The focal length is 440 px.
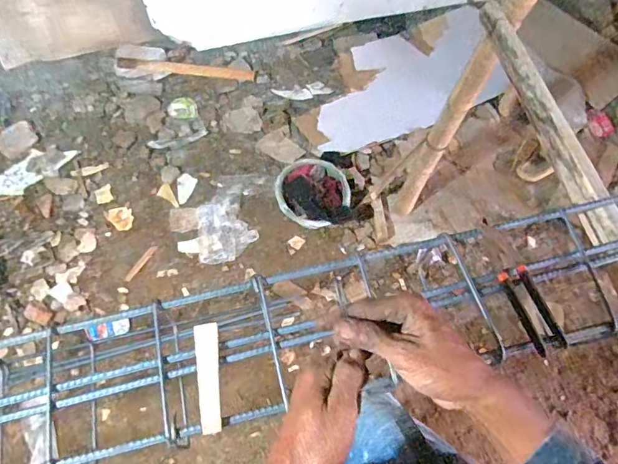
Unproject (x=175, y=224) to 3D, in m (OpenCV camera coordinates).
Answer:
(-0.481, -0.028, 1.597)

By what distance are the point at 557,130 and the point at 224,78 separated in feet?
4.787

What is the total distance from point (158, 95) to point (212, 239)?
0.737 m

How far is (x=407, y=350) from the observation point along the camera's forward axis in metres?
0.387

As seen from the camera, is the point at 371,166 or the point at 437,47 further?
the point at 437,47

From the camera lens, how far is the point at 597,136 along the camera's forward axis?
184.2 cm

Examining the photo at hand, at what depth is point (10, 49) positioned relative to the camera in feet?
5.751

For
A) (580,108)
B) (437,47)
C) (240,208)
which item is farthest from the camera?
(437,47)

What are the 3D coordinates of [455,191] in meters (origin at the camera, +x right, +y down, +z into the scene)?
(0.519, -0.143, 1.577)

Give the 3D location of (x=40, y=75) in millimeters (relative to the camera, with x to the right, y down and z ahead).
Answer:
(-1092, -638, 1806)

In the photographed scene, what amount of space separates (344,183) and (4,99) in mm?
1395

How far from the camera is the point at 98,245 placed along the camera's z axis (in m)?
1.555

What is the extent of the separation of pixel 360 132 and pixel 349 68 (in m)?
0.380

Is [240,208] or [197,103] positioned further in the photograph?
[197,103]

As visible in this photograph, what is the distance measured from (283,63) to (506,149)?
101.5 cm

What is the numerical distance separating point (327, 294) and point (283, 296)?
0.153m

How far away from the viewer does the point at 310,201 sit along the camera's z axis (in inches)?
57.78

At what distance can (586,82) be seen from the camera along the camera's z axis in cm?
185.4

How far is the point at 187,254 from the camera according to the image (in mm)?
1541

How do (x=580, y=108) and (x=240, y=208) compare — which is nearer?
(x=240, y=208)

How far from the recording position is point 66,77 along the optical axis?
5.956 feet

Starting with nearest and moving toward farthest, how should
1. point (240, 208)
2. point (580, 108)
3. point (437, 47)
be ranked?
point (240, 208), point (580, 108), point (437, 47)

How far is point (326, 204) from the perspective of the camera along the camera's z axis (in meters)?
1.478
